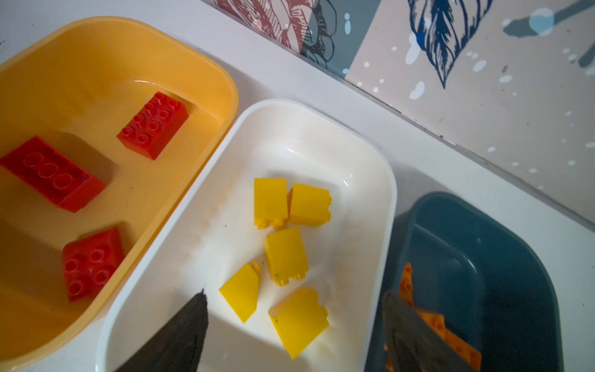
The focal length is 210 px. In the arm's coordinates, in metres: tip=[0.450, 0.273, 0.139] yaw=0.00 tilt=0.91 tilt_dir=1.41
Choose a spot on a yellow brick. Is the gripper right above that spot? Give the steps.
Yellow brick: pixel (300, 322)
Spot straight below the gripper: (270, 294)
Offset right in the picture ≈ 0.023 m
Offset up in the picture ≈ -0.019 m
Picture right, in the arm's axes = (cos(yaw), sin(yaw)) = (cos(0.00), sin(0.00)) = (1.000, 0.000)
Picture up, in the arm's axes = (-sin(yaw), cos(yaw)) = (0.000, 1.000)
Move = offset right * picture right + offset up * picture up = 0.023 * (1.000, 0.000) + (-0.019) * (0.000, 1.000) = (0.023, -0.019) m
New position = tip + move = (0.450, 0.273) + (0.023, -0.019) = (0.473, 0.254) m
Length of the move = sqrt(0.023^2 + (-0.019)^2) = 0.030 m
Lined up (within 0.02 m)? 0.030 >= 0.02, so no
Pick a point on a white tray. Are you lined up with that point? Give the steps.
White tray: pixel (305, 138)
Spot straight below the gripper: (270, 294)
Offset right in the picture ≈ 0.027 m
Offset up in the picture ≈ 0.147 m
Picture right, in the arm's axes = (cos(yaw), sin(yaw)) = (cos(0.00), sin(0.00)) = (1.000, 0.000)
Picture up, in the arm's axes = (-sin(yaw), cos(yaw)) = (0.000, 1.000)
Move = offset right * picture right + offset up * picture up = 0.027 * (1.000, 0.000) + 0.147 * (0.000, 1.000) = (0.027, 0.147) m
New position = tip + move = (0.450, 0.273) + (0.027, 0.147) = (0.477, 0.420) m
Length of the move = sqrt(0.027^2 + 0.147^2) = 0.149 m
Lined up (within 0.02 m)? 0.149 >= 0.02, so no
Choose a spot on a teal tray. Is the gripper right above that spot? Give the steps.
Teal tray: pixel (515, 257)
Spot straight below the gripper: (270, 294)
Offset right in the picture ≈ 0.257 m
Offset up in the picture ≈ 0.036 m
Picture right, in the arm's axes = (cos(yaw), sin(yaw)) = (cos(0.00), sin(0.00)) = (1.000, 0.000)
Picture up, in the arm's axes = (-sin(yaw), cos(yaw)) = (0.000, 1.000)
Move = offset right * picture right + offset up * picture up = 0.257 * (1.000, 0.000) + 0.036 * (0.000, 1.000) = (0.257, 0.036) m
New position = tip + move = (0.450, 0.273) + (0.257, 0.036) = (0.707, 0.309) m
Length of the move = sqrt(0.257^2 + 0.036^2) = 0.260 m
Lined up (within 0.02 m)? 0.260 >= 0.02, so no
